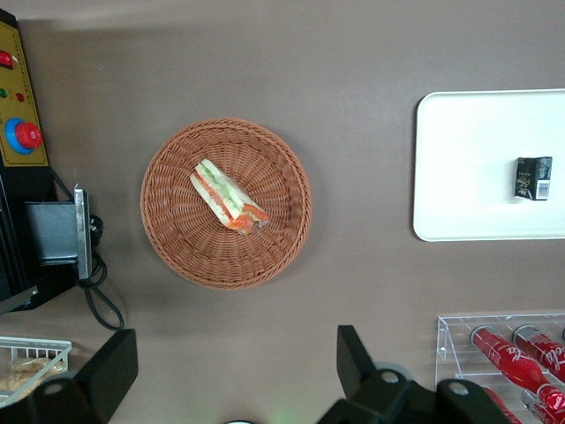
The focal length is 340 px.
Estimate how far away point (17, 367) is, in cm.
66.3
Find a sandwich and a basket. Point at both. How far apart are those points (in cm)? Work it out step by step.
Sandwich: at (229, 195), depth: about 52.8 cm
Basket: at (172, 238), depth: about 61.7 cm
Offset across the image: about 13.7 cm
Depth offset = 61.7 - 52.8 = 8.9 cm
Straight-line distance = sqrt(offset across the image^2 + depth offset^2) = sqrt(13.7^2 + 8.9^2) = 16.3 cm
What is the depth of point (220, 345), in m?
0.68
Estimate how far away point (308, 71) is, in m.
0.59
